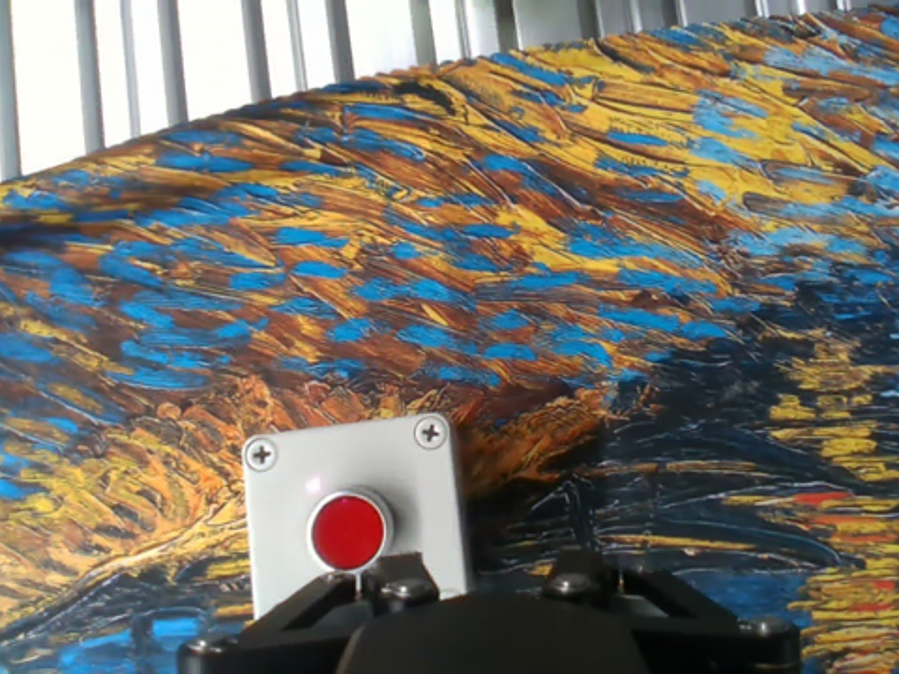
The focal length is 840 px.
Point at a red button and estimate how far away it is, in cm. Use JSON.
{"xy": [347, 530], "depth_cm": 28.3}
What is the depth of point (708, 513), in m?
0.378
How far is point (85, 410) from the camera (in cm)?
38.0
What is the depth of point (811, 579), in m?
0.374
